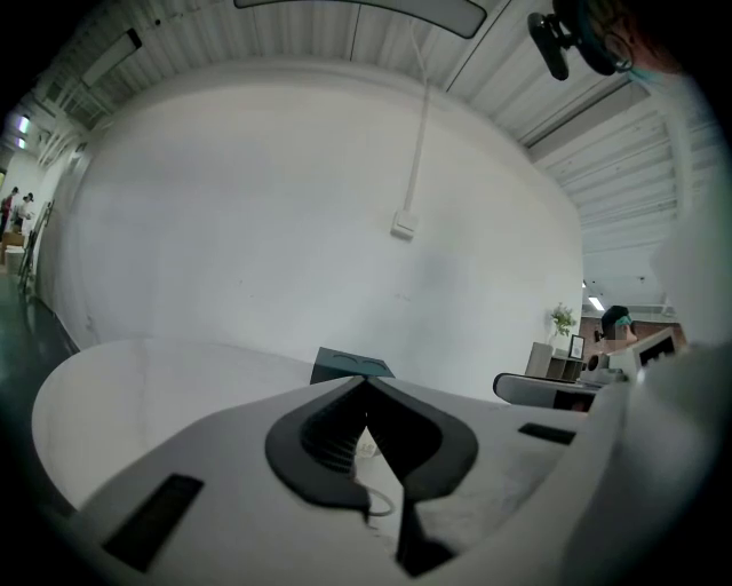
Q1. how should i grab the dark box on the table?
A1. grip it gently by opposite sides

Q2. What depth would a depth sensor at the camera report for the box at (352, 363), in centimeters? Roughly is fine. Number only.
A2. 51

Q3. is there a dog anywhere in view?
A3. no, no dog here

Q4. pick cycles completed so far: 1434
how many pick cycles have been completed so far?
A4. 1434 pick cycles have been completed so far.

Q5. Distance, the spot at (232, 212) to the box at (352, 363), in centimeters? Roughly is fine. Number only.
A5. 70

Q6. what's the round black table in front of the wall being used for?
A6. the table with the rounded edge is actually white, and it has a dark box sitting on it.

